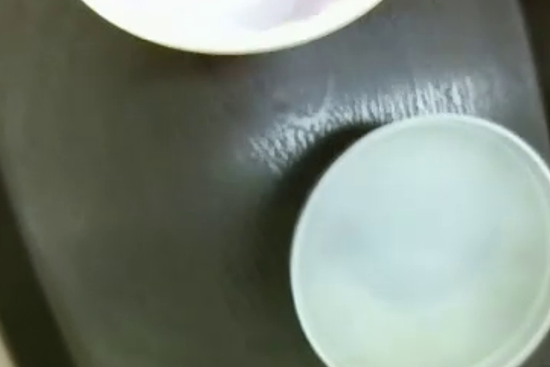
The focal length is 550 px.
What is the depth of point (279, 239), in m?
0.240
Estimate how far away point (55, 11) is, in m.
0.195
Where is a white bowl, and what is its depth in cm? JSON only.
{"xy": [431, 242], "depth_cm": 24.1}
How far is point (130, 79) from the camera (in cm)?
20.9
